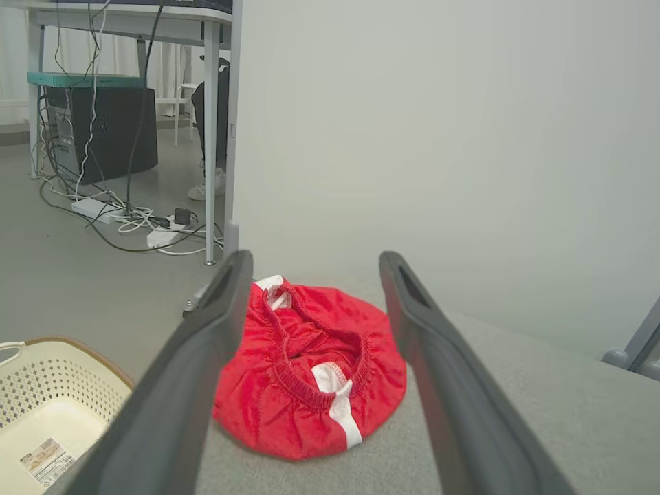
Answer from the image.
Prompt: camera to the pale partition @ x=474, y=138 distance pls
[centimeters]
Response: 65.4

Prompt: Which is closer to where the photo was taken from, the spot at x=628, y=343 or the spot at x=111, y=86?
Response: spot at x=628, y=343

Prompt: Distance, the pale partition @ x=474, y=138 to the spot at x=462, y=136? [centimeters]
Response: 2.4

Prompt: Please tell me the depth of the spot at x=7, y=23 as seen from the camera. [centimeters]
Response: 230.0

Prompt: Now find how far the spot at x=628, y=343 is from the spot at x=111, y=86. [centimeters]
Response: 238.7

Prompt: how far between the spot at x=7, y=23 and the spot at x=465, y=196
[centimeters]
Response: 351.3

